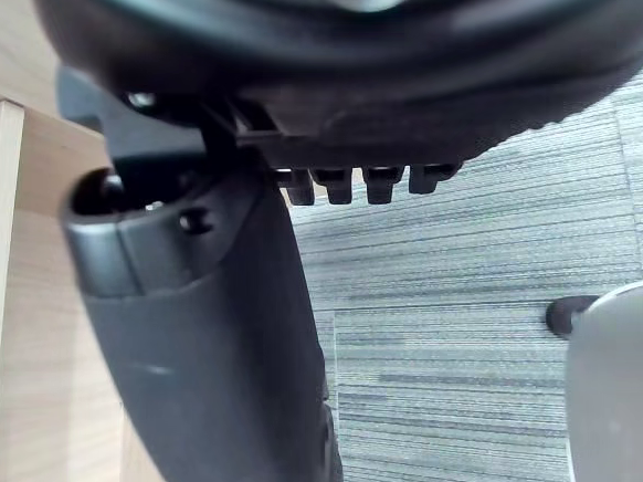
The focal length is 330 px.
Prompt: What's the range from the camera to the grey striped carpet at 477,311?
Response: I'd say 0.506 m.

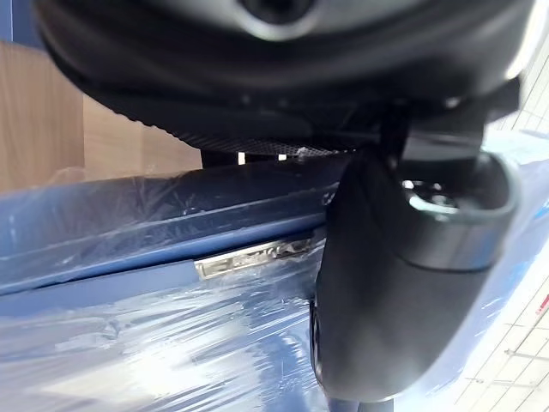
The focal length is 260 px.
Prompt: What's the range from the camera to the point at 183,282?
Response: I'd say 0.065 m.

